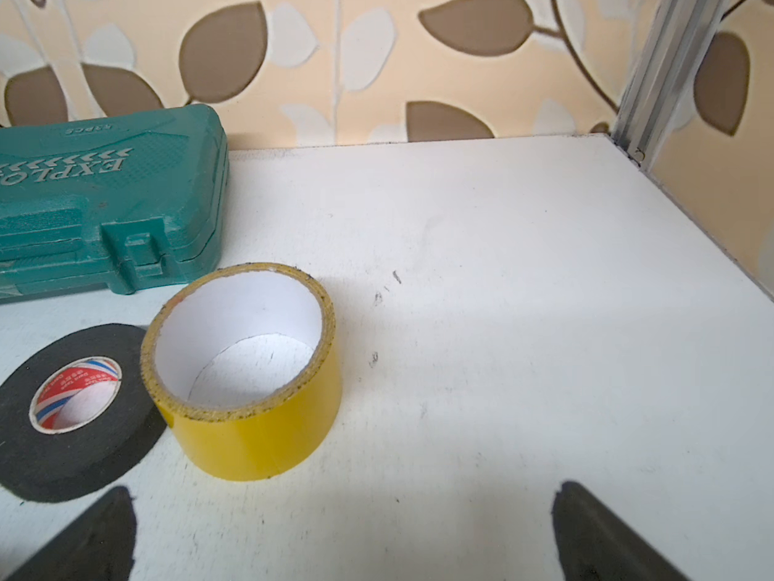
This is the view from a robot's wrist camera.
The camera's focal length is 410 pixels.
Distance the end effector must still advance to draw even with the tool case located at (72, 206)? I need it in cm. 21.3 cm.
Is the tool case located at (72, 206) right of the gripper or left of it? Left.
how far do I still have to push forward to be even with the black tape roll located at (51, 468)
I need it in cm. 7.1 cm.
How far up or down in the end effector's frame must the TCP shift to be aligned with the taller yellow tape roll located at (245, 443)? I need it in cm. 5.1 cm down.
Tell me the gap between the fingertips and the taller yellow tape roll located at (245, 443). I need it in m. 0.092 m.
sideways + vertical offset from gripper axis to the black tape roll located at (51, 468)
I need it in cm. 13.3 cm left; 7.3 cm down.
